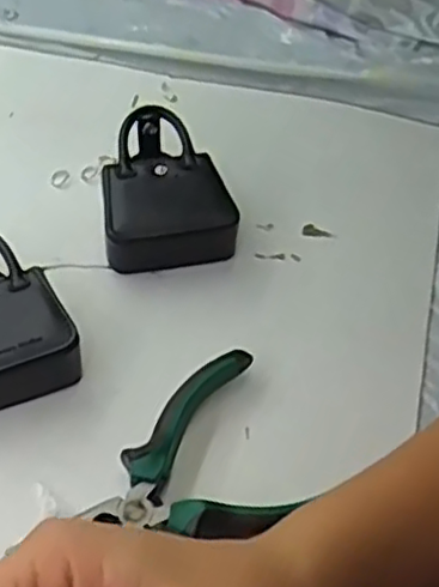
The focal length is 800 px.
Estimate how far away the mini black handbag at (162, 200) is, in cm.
48.4
